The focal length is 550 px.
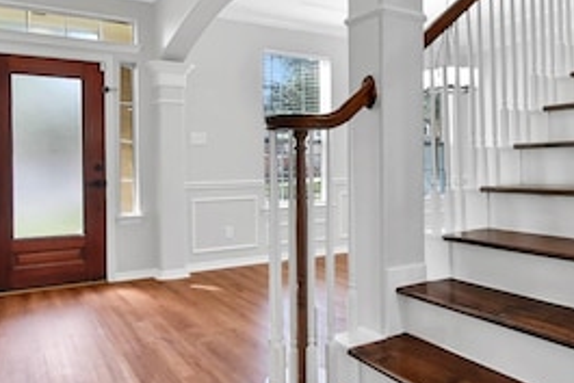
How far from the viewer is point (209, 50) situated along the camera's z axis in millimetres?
5462

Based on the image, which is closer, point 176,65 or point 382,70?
point 382,70

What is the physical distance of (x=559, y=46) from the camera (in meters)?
2.61

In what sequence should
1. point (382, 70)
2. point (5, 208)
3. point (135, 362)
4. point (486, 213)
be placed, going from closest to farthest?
point (382, 70), point (486, 213), point (135, 362), point (5, 208)

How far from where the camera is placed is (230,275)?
514 cm

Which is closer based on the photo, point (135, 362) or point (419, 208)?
point (419, 208)

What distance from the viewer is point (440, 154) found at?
7.86 ft

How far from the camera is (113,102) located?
16.3ft

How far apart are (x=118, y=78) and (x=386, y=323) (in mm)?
3781

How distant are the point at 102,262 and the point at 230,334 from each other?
207 centimetres

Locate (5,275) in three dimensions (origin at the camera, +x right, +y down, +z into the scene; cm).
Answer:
(-221, 67, 464)

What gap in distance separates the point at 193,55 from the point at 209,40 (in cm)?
22

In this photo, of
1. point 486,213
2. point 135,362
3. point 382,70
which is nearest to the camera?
point 382,70

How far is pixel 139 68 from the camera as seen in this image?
5076 millimetres

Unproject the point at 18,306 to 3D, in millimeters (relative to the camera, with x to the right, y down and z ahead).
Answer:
(-1938, 836, 4261)

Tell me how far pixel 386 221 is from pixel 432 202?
44 cm

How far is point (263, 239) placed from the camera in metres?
5.84

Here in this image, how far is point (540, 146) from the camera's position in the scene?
2193 mm

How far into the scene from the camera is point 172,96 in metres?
5.01

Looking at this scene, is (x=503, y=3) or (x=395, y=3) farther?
(x=503, y=3)

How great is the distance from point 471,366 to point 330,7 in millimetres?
4464

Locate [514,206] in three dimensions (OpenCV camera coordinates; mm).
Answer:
(959, 61, 2192)

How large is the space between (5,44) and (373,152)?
3.71m
